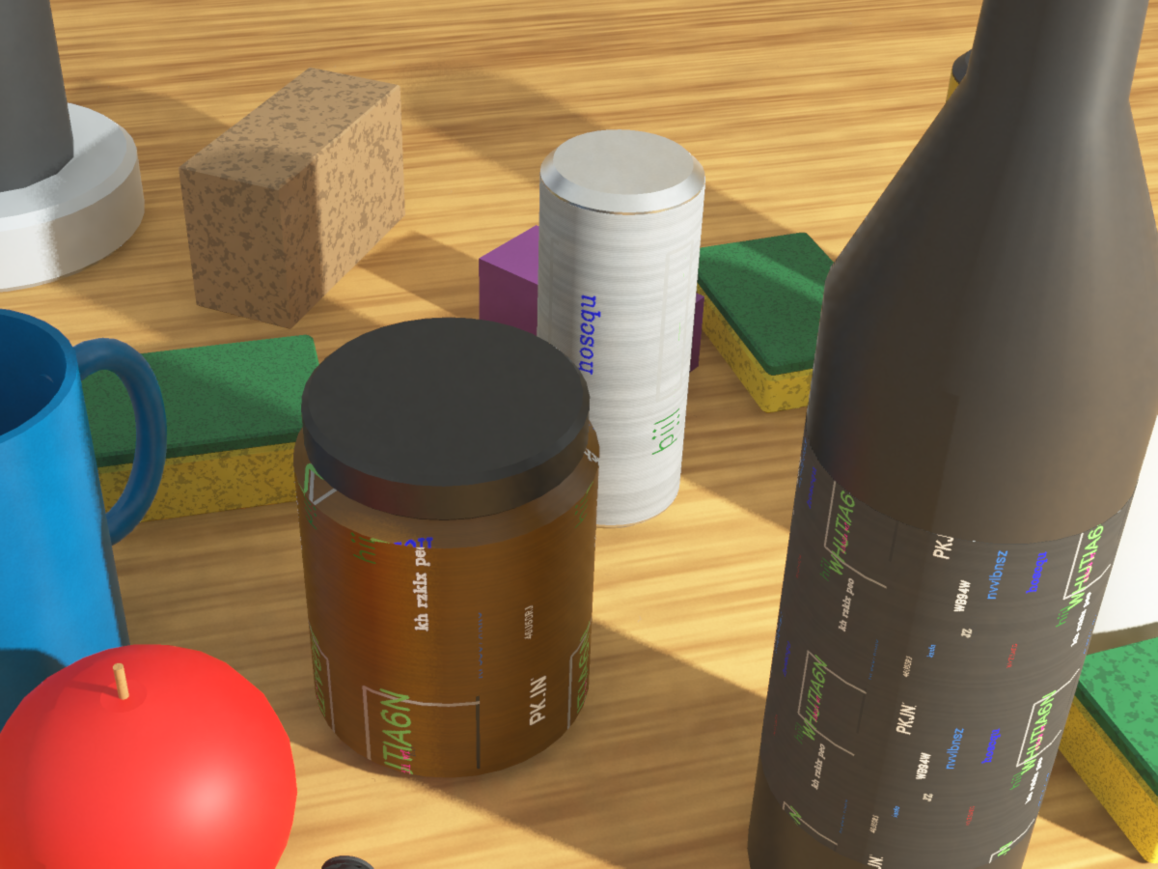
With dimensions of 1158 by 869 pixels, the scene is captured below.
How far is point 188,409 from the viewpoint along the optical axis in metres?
0.57

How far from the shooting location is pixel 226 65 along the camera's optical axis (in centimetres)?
88.5

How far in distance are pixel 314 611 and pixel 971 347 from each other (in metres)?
0.22

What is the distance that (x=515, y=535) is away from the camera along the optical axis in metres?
0.43

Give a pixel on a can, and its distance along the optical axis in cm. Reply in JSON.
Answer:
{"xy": [624, 302], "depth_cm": 51.7}

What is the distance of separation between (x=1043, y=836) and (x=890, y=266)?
0.22 m

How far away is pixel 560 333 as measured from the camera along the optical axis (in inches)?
20.98

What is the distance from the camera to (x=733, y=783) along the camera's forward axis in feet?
1.59

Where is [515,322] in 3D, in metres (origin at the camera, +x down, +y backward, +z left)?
(-0.046, -0.665, 0.026)

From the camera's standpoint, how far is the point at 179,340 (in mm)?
667

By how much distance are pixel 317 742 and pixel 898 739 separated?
0.19 meters

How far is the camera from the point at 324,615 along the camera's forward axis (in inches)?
18.07

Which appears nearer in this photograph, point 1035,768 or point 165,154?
point 1035,768

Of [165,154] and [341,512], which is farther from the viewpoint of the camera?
[165,154]

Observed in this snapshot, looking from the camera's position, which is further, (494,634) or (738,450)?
(738,450)

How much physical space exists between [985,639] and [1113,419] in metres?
0.06

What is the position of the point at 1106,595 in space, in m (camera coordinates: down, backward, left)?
(0.051, -0.513, -0.167)

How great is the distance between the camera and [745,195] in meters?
0.78

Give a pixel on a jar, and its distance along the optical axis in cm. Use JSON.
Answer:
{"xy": [448, 543], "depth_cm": 42.2}
